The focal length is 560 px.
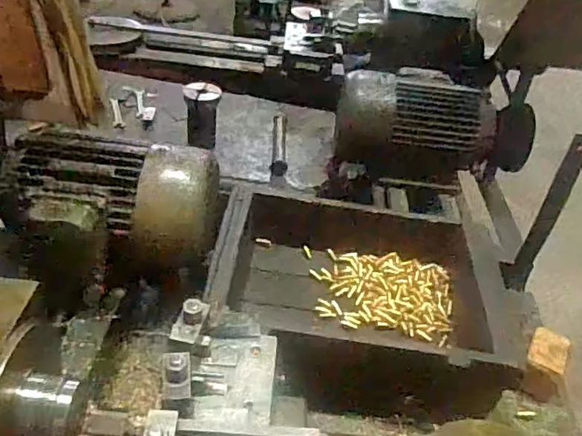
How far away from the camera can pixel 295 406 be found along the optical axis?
0.616 meters

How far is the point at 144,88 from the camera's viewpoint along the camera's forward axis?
122.1 cm

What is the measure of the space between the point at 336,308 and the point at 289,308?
0.073m

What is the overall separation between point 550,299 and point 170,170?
5.912 feet

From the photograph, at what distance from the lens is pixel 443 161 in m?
1.042

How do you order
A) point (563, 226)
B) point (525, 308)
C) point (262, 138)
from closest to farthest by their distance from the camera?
1. point (525, 308)
2. point (262, 138)
3. point (563, 226)

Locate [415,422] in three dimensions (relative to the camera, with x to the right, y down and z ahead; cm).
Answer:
(17.0, 27.8, 76.6)

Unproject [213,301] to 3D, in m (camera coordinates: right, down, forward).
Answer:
(-0.101, 0.110, 0.738)

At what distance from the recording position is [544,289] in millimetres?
2111

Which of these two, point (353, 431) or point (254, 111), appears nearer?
point (353, 431)

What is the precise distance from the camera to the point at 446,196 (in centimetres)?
103.8

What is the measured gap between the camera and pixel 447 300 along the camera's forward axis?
93.1 centimetres

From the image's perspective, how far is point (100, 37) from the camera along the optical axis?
1425mm

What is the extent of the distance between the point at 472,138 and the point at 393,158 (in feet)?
0.506

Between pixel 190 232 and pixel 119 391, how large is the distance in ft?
0.803

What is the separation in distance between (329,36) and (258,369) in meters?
0.922

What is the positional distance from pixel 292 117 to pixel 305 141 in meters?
0.089

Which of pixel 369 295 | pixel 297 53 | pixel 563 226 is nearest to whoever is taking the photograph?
pixel 369 295

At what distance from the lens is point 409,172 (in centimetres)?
103.1

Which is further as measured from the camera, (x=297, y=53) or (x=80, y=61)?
(x=297, y=53)

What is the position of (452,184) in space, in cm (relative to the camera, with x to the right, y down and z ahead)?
(29.9, -6.2, 104.6)

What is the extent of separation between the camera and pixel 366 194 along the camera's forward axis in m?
1.035

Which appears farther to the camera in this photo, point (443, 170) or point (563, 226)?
point (563, 226)
